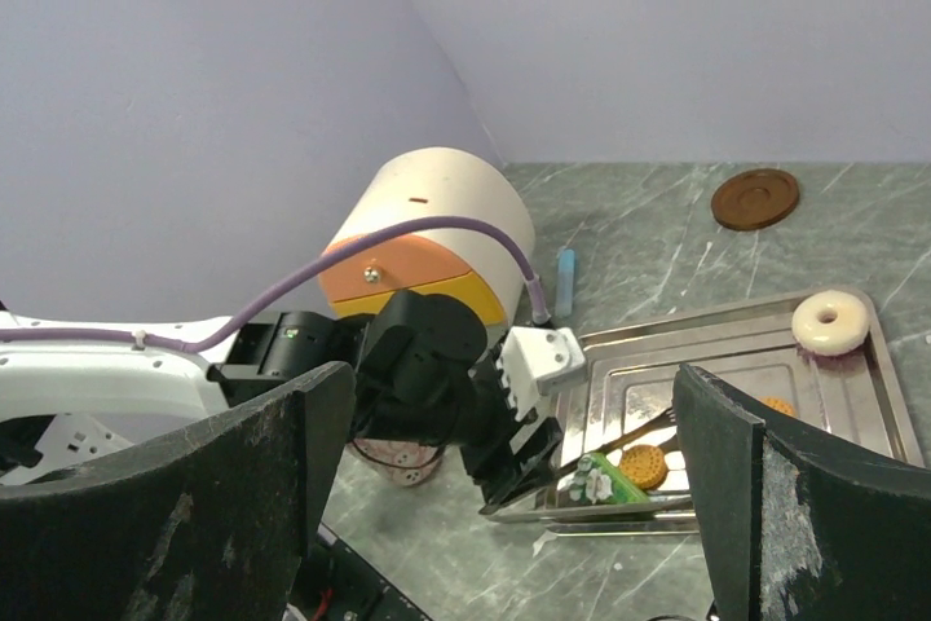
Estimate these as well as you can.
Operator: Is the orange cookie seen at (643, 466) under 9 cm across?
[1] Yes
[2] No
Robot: [1]
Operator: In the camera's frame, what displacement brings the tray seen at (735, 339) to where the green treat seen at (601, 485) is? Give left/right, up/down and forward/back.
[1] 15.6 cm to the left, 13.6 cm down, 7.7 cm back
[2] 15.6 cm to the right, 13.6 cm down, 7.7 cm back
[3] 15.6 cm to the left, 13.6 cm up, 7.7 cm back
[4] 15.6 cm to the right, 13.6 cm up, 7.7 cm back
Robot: [1]
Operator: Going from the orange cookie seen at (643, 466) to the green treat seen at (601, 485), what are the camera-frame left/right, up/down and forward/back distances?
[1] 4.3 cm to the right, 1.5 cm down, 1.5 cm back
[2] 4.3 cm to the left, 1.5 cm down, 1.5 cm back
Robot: [2]
